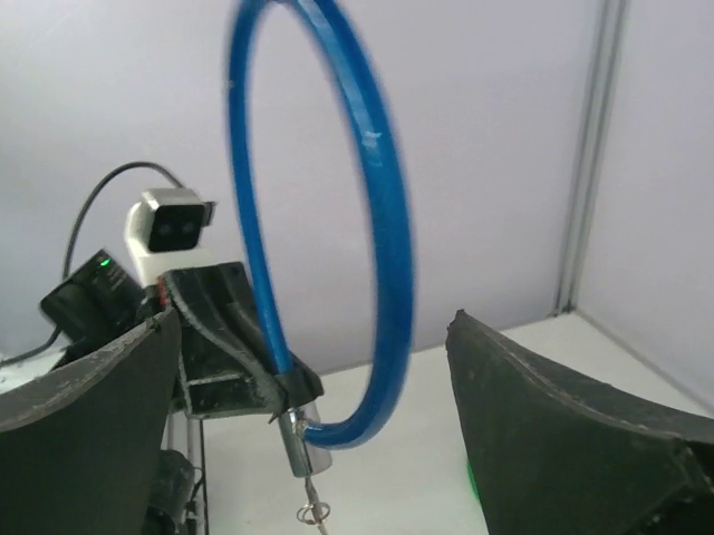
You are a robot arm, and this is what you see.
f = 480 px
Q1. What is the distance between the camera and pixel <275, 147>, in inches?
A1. 27.2 in, roughly.

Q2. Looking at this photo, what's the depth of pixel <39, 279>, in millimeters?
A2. 667 mm or so.

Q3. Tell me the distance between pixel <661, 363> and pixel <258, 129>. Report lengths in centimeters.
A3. 72.7 cm or so.

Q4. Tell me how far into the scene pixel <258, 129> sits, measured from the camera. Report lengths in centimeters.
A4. Its depth is about 67.2 cm.

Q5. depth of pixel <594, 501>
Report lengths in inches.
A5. It's about 2.9 in away.

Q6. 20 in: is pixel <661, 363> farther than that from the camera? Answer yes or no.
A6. Yes.

